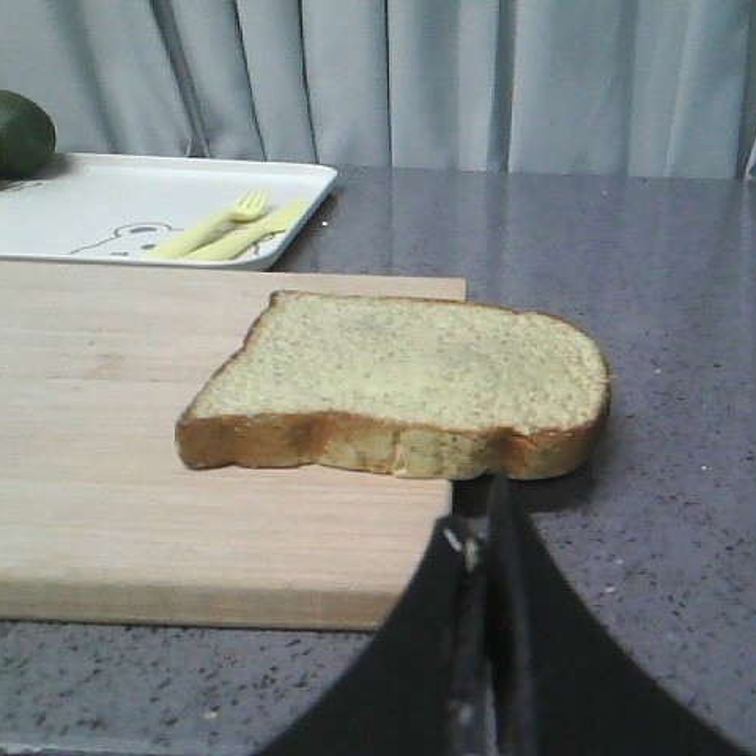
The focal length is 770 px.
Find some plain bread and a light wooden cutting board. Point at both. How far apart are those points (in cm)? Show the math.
Plain bread: pixel (413, 386), depth ≈ 27.5 cm
Light wooden cutting board: pixel (98, 457), depth ≈ 25.8 cm
Offset in the image plane ≈ 10.5 cm
Depth offset = 27.5 − 25.8 = 1.7 cm
Total distance = √(offset in the image plane² + depth offset²) = √(10.5² + 1.7²) = 10.6 cm
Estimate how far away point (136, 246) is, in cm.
49.4
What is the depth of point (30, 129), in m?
0.62
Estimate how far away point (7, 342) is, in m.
0.33
